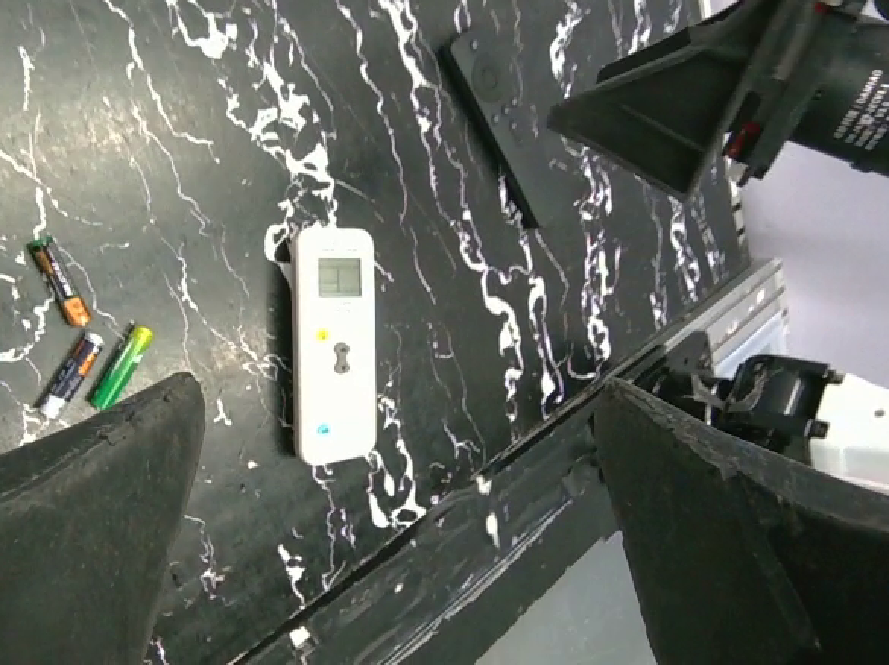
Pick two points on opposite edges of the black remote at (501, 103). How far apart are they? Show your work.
Real span ≈ 15.0 cm
Opposite edges: (471, 29), (548, 221)
Apparent span = √((548 − 471)² + (221 − 29)²) = 207 px
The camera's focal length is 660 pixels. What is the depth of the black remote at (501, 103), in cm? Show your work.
Depth = focal length × real span ÷ apparent span = 660 × 15.0 ÷ 207 = 47.8 cm
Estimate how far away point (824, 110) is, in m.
0.271
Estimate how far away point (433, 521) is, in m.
0.453
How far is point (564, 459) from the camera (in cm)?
54.2
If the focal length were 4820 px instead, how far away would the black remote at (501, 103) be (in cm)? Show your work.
Depth = focal length × real span ÷ apparent span = 4820 × 15.0 ÷ 207 = 349.3 cm
